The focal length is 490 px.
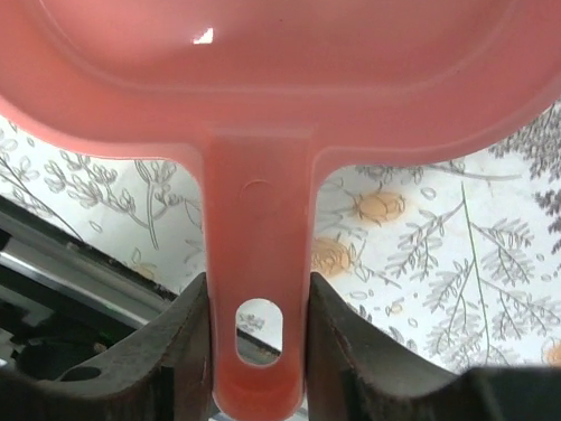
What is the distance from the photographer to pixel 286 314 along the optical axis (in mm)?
125

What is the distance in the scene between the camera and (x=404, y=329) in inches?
10.52

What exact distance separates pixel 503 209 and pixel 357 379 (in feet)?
0.54

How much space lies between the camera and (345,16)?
12.2 cm

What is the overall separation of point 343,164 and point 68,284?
0.604 ft

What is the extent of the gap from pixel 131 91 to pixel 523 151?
0.15 m

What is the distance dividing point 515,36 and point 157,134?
0.277 ft

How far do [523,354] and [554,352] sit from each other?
17mm

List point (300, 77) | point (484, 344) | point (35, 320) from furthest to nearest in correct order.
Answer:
point (484, 344)
point (35, 320)
point (300, 77)

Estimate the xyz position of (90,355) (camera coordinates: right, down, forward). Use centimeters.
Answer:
(-9.8, 7.5, 24.3)

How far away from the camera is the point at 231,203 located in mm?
112

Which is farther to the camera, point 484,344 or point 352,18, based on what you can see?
point 484,344

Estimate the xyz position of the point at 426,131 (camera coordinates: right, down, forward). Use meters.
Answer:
(0.033, -0.018, 0.112)

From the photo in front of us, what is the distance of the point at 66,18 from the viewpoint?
4.69 inches

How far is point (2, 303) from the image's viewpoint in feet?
0.79

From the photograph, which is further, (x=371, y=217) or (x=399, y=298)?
(x=399, y=298)

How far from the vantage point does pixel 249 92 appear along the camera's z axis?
12.3 cm

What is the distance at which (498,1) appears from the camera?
0.377 ft

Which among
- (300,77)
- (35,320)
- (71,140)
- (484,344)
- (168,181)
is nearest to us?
(71,140)

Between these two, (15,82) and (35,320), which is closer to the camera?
(15,82)

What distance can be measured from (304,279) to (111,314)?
17.0 cm

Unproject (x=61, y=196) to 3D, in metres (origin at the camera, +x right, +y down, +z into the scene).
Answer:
(-0.094, -0.006, 0.202)

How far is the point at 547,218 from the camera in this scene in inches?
8.33
